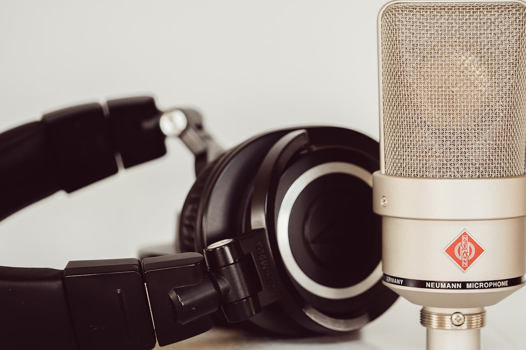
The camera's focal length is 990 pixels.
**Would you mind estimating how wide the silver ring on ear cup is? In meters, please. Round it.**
0.05 meters

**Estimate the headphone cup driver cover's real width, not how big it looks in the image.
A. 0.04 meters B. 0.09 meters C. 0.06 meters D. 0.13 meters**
B. 0.09 meters

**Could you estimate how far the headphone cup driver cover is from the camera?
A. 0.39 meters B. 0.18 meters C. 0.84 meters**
A. 0.39 meters

